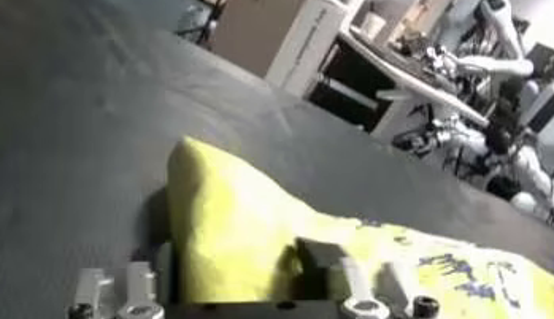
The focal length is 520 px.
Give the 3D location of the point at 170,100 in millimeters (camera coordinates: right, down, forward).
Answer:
(-85, -47, 407)

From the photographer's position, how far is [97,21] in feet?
1.571

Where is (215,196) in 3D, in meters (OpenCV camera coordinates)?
(-0.029, 0.016, 0.238)

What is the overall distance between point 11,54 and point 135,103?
9.0cm

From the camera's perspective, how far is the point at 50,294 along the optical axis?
0.183m

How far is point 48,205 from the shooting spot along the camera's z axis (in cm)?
22.4

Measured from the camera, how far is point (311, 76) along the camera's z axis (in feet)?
4.207

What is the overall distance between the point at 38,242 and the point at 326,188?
261 millimetres

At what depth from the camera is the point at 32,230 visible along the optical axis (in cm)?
20.5

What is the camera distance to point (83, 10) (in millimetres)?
484

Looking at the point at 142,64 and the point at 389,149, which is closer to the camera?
the point at 142,64

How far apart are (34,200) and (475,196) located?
57.4 centimetres

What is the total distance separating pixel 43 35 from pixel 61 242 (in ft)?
0.768

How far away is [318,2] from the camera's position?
1193 mm

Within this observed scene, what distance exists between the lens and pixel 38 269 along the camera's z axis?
0.189 m

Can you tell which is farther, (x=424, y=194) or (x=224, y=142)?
(x=424, y=194)

